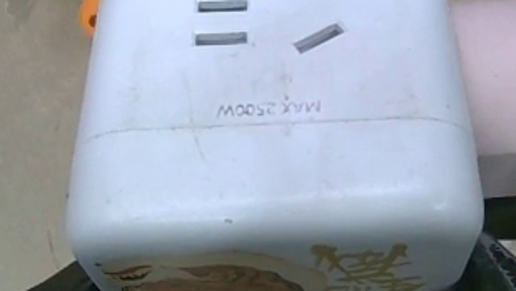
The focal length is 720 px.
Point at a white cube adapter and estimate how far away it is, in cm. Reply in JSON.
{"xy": [274, 219], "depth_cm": 9.2}
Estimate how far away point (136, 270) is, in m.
0.10
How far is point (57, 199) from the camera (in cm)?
30.7
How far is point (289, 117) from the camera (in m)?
0.10
